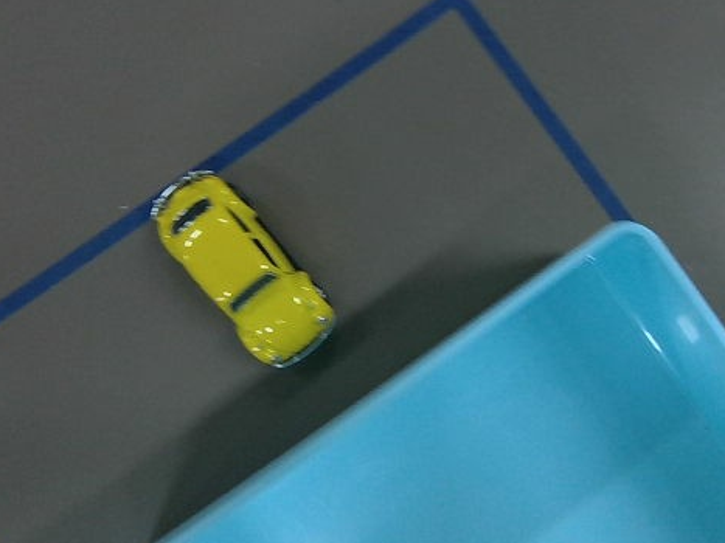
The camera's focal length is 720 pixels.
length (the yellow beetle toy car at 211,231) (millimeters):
118
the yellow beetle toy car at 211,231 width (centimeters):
4.4
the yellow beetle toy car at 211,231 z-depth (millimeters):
370
